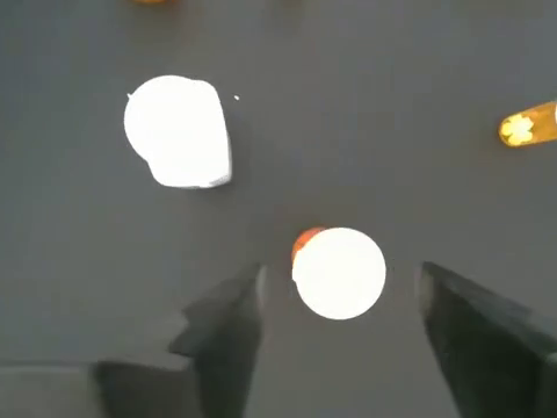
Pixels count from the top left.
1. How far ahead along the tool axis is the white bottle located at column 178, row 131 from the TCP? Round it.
6 centimetres
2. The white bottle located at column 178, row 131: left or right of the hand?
left
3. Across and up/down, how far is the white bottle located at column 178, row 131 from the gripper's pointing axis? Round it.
left by 6 centimetres, then up by 3 centimetres
